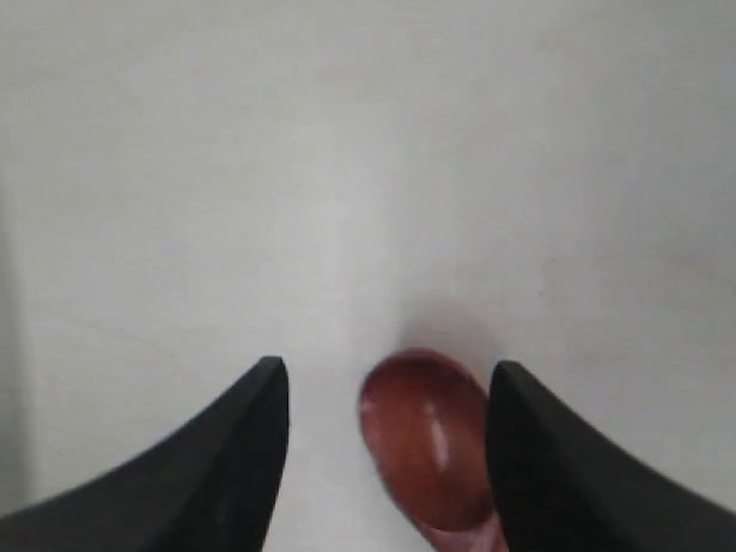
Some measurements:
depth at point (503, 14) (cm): 15
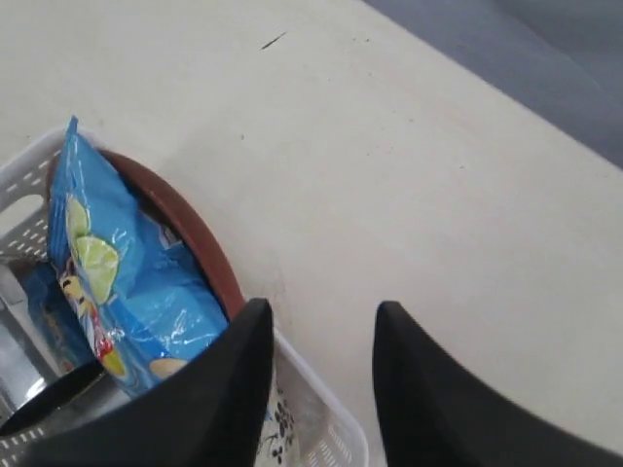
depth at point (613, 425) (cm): 28
